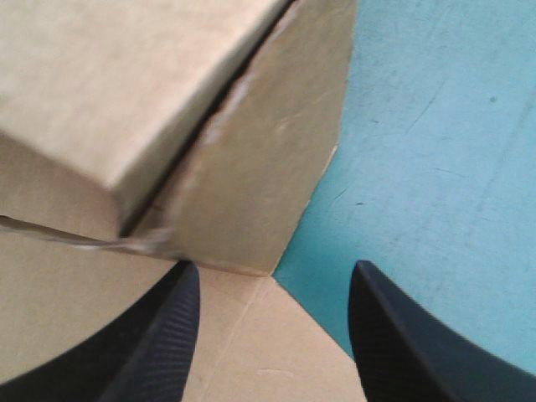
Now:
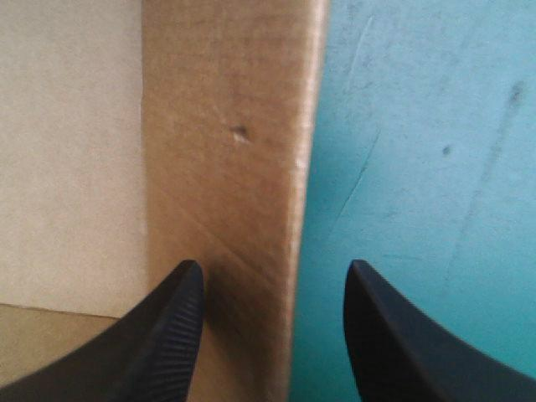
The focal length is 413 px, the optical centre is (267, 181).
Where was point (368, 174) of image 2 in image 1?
[434, 107]
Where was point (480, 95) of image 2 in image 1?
[520, 67]
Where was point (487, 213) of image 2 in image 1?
[520, 150]
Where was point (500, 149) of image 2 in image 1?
[532, 106]
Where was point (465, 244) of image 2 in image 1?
[501, 172]
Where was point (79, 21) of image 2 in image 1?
out of view
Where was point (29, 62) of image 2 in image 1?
out of view
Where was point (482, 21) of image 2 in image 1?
[524, 23]
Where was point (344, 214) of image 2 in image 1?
[411, 132]
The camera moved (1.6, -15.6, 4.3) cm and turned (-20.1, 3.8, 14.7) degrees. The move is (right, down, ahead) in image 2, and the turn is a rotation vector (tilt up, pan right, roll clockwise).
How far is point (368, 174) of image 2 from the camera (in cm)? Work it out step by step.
In image 1: (434, 107)
Lens distortion: small
Without the rotation = (434, 107) rotated by (20.1, -3.8, -14.7) degrees = (379, -99)
Parallax in y = -99 - 174 = -273 px
Pixels from centre = -99 - 181 = -280 px
Depth = (focal length × move down - pixels from centre × move ahead) / parallax = (413 × (-15.6) - (-280) × 4.3) / (-273) = (-6442.8 - (-1204)) / (-273) = -5238.8 / (-273) = 19.2 cm
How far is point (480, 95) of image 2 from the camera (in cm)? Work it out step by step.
In image 1: (520, 67)
Lens distortion: small
Without the rotation = (520, 67) rotated by (20.1, -3.8, -14.7) degrees = (469, -177)
Parallax in y = -177 - 95 = -272 px
Pixels from centre = -177 - 181 = -358 px
Depth = (focal length × move down - pixels from centre × move ahead) / parallax = (413 × (-15.6) - (-358) × 4.3) / (-272) = (-6442.8 - (-1539.4)) / (-272) = -4903.4 / (-272) = 18.0 cm
